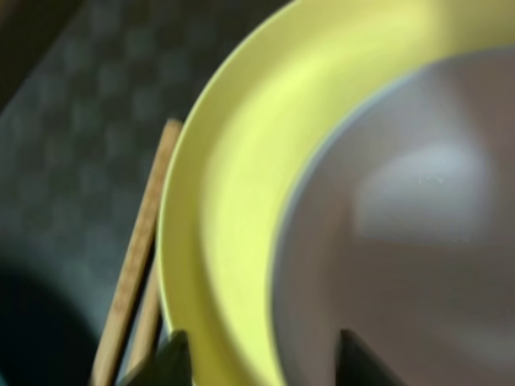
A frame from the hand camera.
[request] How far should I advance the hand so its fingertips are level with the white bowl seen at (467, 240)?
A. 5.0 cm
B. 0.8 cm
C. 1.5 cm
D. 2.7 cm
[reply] A
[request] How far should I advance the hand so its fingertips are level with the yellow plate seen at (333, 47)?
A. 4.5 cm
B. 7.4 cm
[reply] B
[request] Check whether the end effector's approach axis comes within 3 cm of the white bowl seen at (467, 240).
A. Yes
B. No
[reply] B
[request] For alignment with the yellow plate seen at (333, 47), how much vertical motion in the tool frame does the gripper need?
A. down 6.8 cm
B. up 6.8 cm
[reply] B
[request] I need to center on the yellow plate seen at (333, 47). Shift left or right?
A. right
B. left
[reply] A
